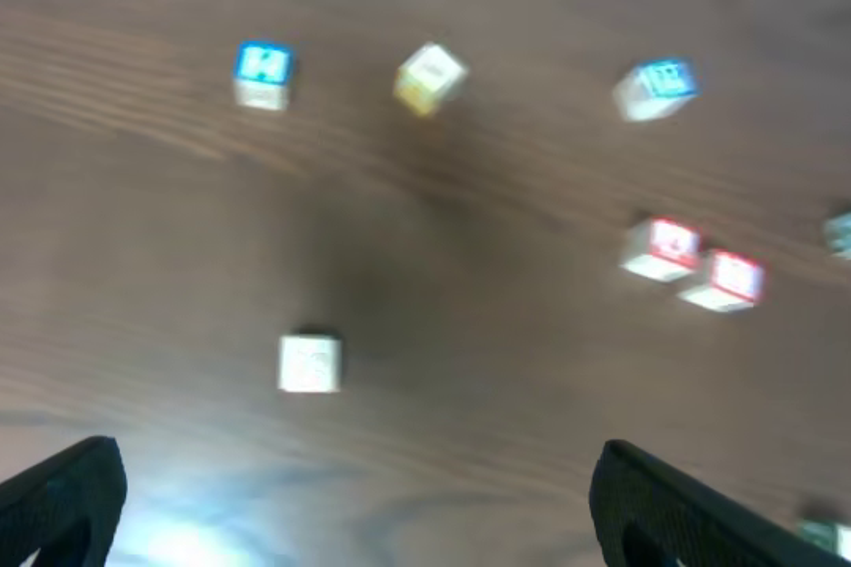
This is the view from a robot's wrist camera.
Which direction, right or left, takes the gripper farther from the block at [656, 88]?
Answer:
left
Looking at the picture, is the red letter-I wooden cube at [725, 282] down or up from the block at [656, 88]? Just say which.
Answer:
down
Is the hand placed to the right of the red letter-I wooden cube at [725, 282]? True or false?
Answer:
false
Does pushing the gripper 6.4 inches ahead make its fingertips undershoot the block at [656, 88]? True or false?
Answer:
true
